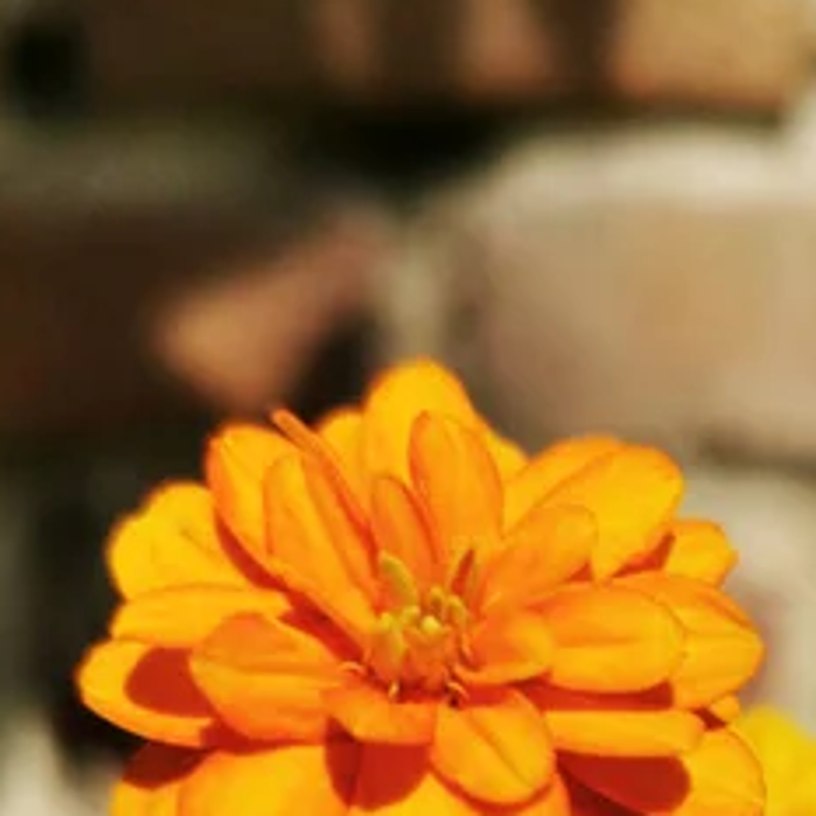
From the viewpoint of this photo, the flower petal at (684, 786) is 0.238 m away.
